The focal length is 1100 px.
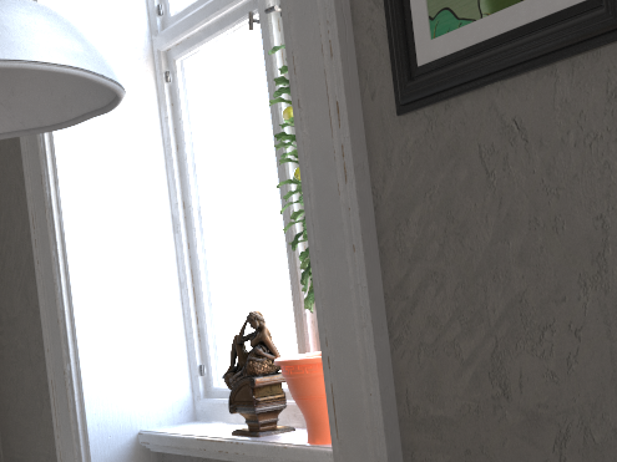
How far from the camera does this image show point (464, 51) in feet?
5.81

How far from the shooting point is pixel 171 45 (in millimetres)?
3476

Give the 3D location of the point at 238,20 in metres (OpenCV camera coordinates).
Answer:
(-0.20, -0.59, 3.15)

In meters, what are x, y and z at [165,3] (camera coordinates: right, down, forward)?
(-0.45, -0.72, 3.52)

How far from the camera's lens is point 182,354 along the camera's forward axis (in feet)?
11.4

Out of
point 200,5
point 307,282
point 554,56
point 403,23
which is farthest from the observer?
point 200,5

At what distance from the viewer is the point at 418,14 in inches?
73.3

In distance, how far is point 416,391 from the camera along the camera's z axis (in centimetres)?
194

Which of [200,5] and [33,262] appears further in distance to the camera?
[33,262]

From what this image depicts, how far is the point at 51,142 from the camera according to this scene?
335 centimetres

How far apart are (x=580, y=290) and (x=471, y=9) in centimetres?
48

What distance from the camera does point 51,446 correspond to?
11.7ft

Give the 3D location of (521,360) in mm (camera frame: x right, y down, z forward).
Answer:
(330, 202, 1716)

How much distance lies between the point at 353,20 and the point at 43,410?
6.86ft

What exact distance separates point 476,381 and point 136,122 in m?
1.96

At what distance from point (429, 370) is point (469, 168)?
36 centimetres

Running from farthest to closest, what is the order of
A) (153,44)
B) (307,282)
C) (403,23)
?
1. (153,44)
2. (307,282)
3. (403,23)

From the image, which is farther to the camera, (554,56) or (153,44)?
(153,44)

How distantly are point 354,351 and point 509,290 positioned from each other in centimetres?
40

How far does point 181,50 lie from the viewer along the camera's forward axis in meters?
3.45

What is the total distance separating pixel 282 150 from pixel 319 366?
2.26ft

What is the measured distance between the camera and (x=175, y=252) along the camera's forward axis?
3509 mm
